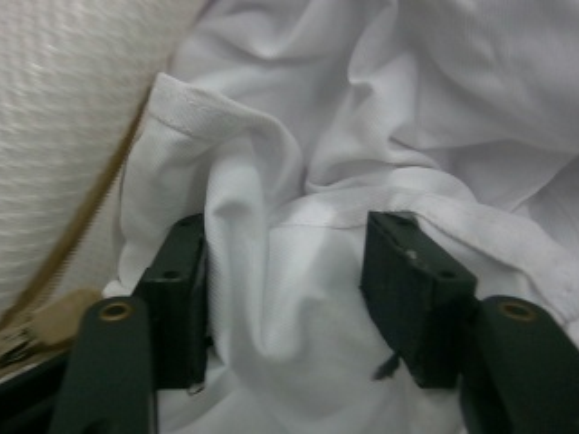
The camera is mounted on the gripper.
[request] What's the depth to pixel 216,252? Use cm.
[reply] Depth: 8.7 cm.
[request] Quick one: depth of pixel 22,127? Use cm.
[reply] I'd estimate 8.9 cm.
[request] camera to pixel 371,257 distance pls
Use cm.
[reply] It's roughly 9.3 cm from the lens.
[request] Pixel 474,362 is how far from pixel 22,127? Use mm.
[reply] Around 108 mm, point to point.
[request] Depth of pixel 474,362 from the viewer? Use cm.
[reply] It's roughly 6.9 cm from the lens.
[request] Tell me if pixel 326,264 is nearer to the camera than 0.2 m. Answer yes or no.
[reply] yes
